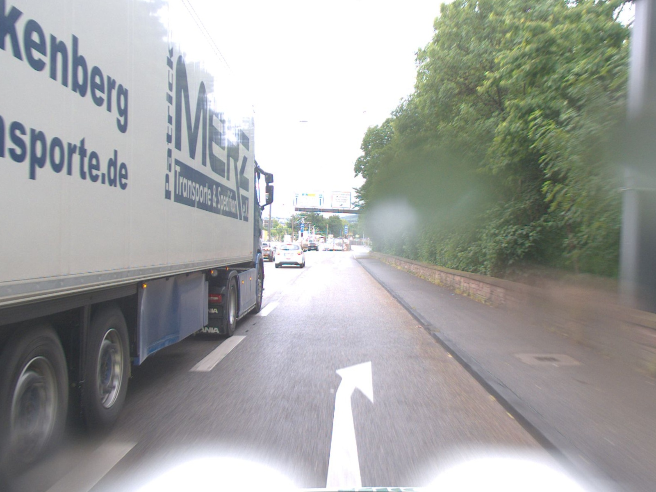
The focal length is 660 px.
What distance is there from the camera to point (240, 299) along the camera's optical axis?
1143 cm

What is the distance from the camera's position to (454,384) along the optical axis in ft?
23.6

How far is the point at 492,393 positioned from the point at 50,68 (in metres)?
5.06

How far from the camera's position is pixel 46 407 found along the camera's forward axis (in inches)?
156

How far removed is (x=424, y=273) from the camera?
28312mm

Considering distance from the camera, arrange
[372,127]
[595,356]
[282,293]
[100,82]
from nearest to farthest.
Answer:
[100,82]
[595,356]
[282,293]
[372,127]

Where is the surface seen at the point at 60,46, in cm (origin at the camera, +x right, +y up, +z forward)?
(-153, 109, 386)

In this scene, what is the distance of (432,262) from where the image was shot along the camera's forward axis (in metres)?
28.3

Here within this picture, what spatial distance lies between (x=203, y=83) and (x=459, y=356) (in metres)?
4.73

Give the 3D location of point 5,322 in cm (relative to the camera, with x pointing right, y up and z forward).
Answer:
(-159, -36, 334)

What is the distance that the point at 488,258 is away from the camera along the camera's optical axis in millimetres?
18522

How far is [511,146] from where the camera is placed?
16.1m

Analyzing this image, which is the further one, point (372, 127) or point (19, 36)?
point (372, 127)

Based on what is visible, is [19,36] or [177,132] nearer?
[19,36]

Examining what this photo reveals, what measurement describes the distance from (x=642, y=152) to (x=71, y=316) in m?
8.26

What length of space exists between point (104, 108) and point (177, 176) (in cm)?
209

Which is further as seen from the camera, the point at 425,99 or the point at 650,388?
the point at 425,99

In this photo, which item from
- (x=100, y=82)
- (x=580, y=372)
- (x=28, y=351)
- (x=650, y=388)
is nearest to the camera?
(x=28, y=351)

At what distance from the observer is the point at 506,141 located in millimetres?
15870

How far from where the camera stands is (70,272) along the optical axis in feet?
13.4

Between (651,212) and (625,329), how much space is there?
213cm

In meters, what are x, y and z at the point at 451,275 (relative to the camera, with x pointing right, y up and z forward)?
(4.09, -0.93, 21.80)

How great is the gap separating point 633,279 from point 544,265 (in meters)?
7.23
